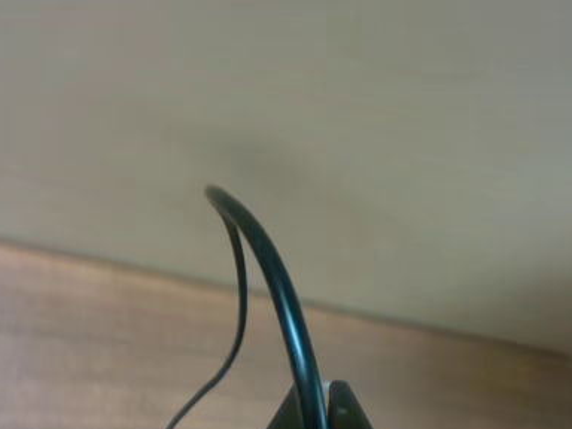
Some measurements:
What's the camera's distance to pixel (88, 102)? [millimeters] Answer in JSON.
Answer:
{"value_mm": 396}
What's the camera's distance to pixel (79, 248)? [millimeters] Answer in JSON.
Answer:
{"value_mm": 562}
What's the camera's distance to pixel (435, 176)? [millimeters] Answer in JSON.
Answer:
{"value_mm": 476}
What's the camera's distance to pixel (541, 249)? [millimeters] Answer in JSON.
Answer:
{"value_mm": 591}
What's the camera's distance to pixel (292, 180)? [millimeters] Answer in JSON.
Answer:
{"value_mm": 479}
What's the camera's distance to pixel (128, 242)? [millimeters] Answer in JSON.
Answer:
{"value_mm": 556}
